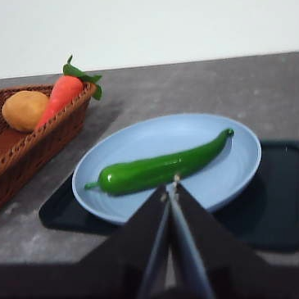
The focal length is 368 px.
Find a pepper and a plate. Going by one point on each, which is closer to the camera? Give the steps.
Pepper: at (160, 165), depth ~ 37.5 cm
Plate: at (148, 143), depth ~ 45.6 cm
Depths: 37.5 < 45.6
Closer to the camera: pepper
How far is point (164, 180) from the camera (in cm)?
37.7
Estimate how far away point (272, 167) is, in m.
0.39
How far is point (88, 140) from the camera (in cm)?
52.6
